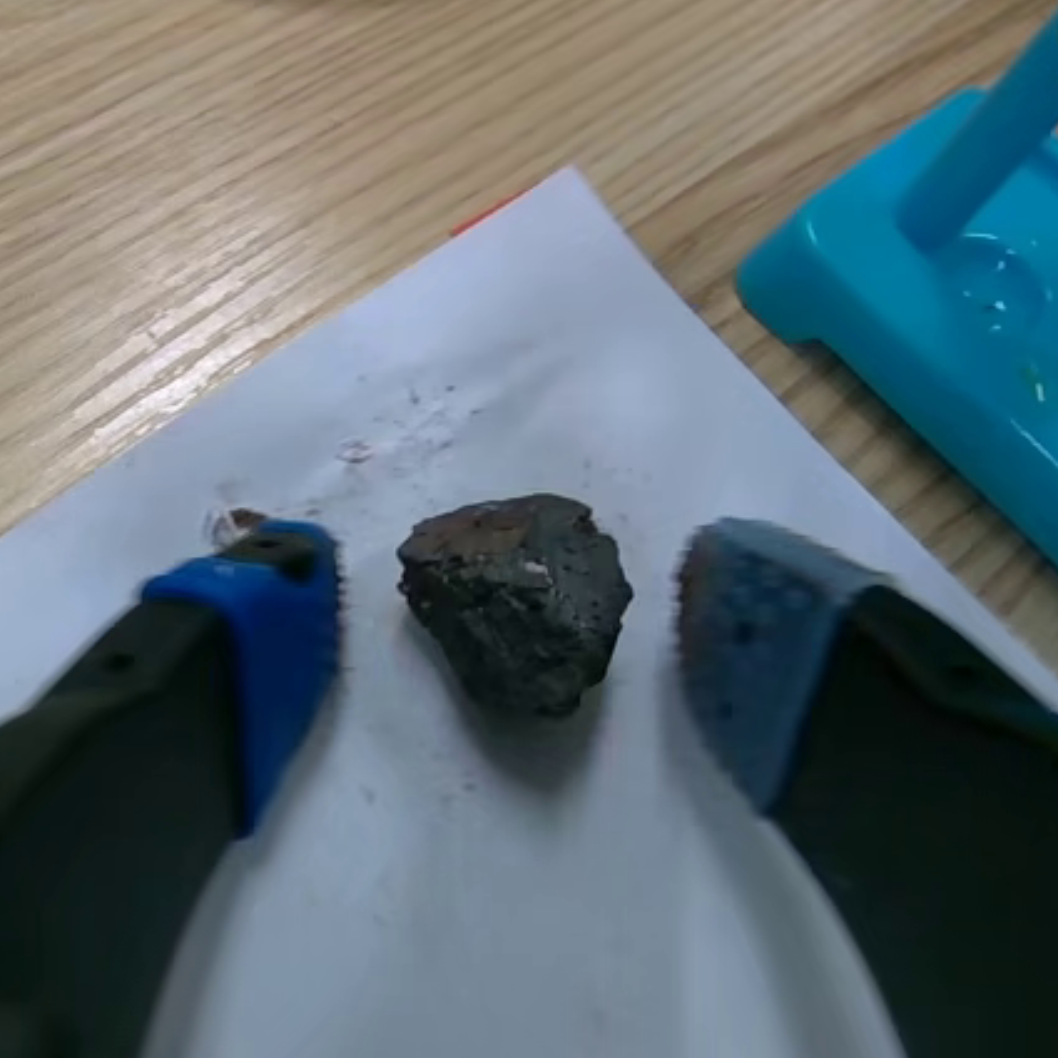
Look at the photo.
the dark mineral chunk seen at (x=516, y=583) width across: 2.4 cm
the white paper seen at (x=476, y=939) to the dark mineral chunk seen at (x=516, y=583) dist: 4.0 cm
the dark mineral chunk seen at (x=516, y=583) z distance from camera: 10.6 cm
